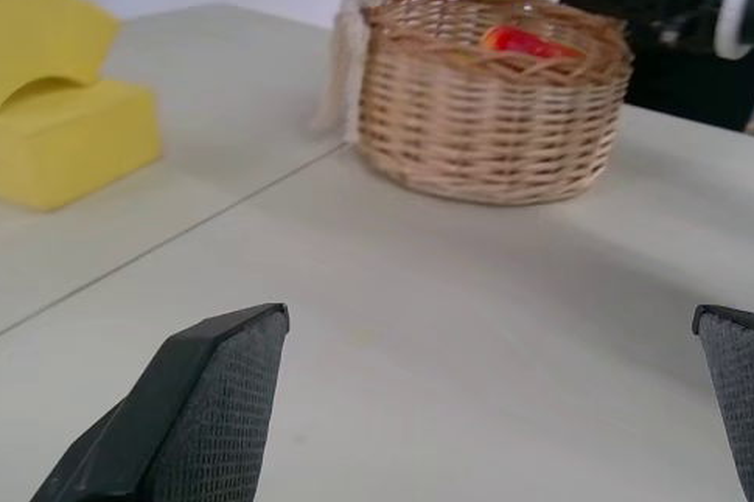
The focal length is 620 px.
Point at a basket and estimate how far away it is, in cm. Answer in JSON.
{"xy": [490, 92], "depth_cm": 37.8}
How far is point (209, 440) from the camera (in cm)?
7.2
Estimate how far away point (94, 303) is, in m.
0.29
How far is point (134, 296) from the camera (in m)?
0.30
